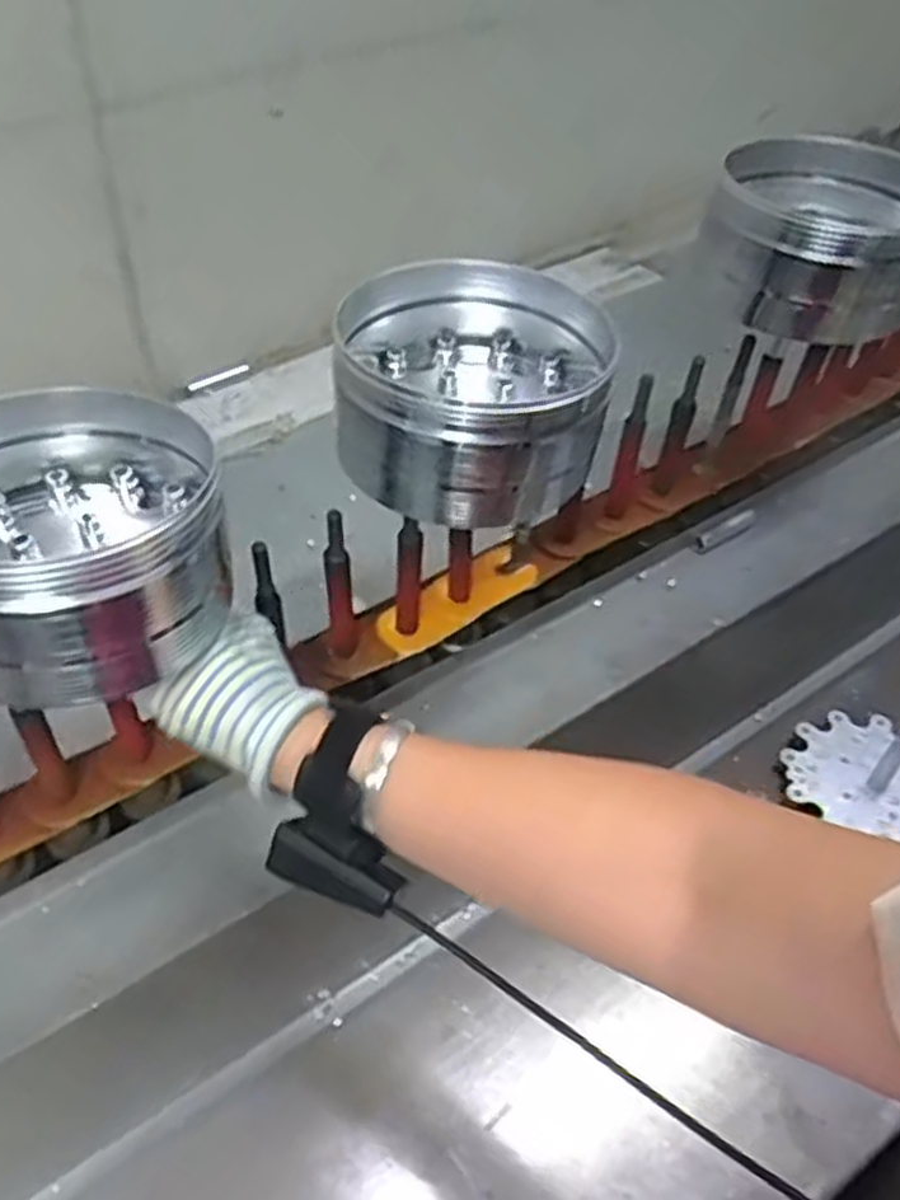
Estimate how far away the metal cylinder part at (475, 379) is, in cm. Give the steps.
Opposite edges: (332, 375), (615, 375)
Actual size: about 17.3 cm
Size in pixels = 615 - 332 = 283 px
Focal length: about 950 px
Depth = focal length * actual size / size in pixels = 950 * 17.3 / 283 = 58.1 cm
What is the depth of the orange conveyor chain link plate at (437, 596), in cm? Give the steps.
Opposite edges: (388, 648), (532, 562)
Actual size: about 12.5 cm
Size in pixels = sqrt((532 - 388)^2 + (648 - 562)^2) = 168 px
Depth = focal length * actual size / size in pixels = 950 * 12.5 / 168 = 70.7 cm
